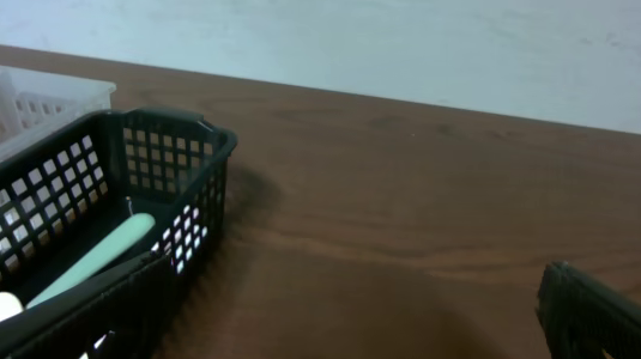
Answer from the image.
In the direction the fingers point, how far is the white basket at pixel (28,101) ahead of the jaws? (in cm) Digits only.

26.8

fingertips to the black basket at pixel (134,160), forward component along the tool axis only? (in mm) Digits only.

231

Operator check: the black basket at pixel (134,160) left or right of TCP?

left

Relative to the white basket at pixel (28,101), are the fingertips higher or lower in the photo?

lower

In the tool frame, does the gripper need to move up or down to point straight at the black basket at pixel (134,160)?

down

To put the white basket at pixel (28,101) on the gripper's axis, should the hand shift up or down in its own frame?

down

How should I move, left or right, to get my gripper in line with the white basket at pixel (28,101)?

left

